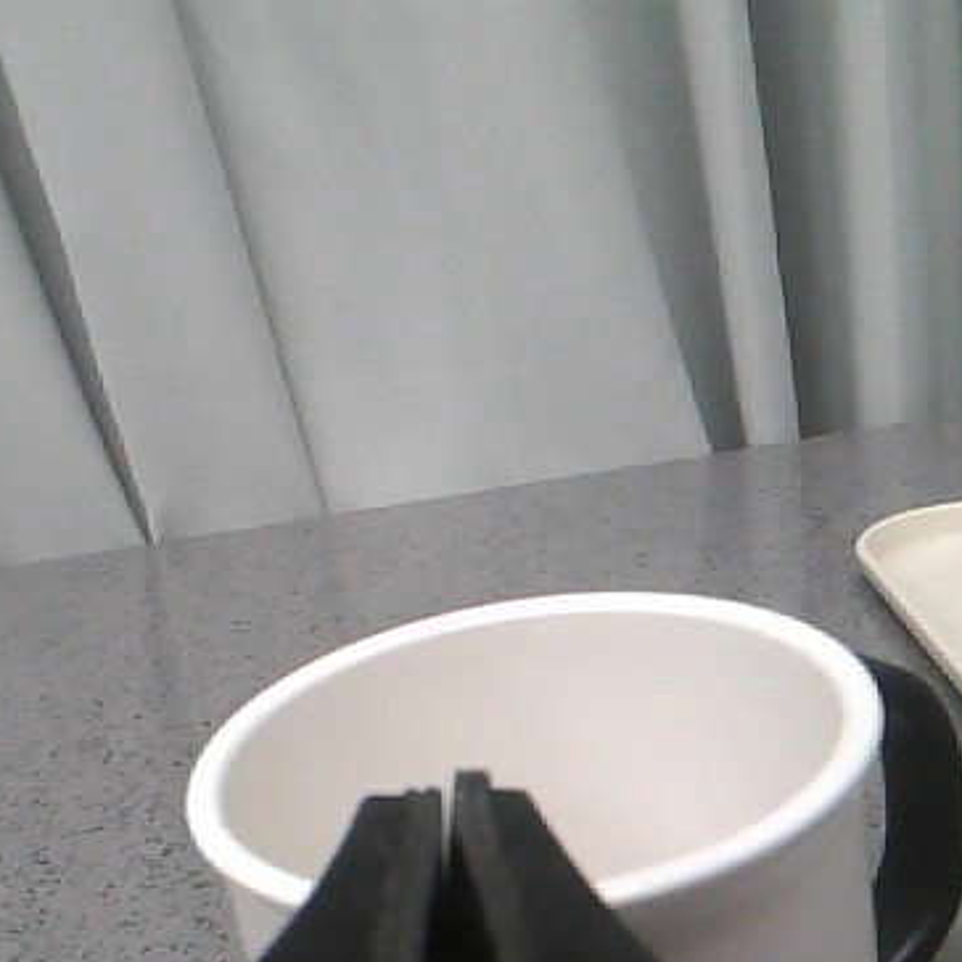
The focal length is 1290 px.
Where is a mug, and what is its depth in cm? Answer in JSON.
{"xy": [561, 796], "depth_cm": 23.1}
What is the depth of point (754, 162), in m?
0.591
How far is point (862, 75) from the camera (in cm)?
58.7
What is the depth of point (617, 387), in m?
0.623
